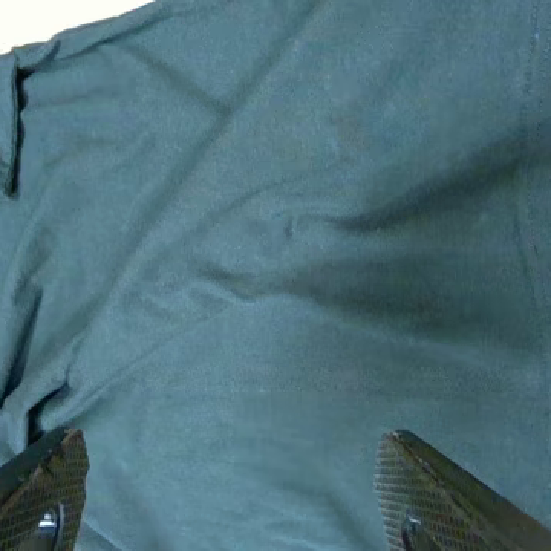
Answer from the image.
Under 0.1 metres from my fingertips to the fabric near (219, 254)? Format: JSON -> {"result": false}
